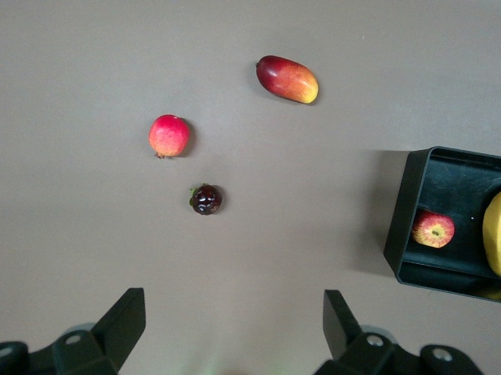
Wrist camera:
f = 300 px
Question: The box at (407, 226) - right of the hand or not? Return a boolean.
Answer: true

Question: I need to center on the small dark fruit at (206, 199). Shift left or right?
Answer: left

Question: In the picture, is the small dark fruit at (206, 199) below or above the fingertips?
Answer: above

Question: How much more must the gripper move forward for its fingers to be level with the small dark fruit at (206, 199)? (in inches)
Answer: 16.8 inches

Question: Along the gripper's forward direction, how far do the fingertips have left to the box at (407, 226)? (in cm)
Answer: 35.0 centimetres

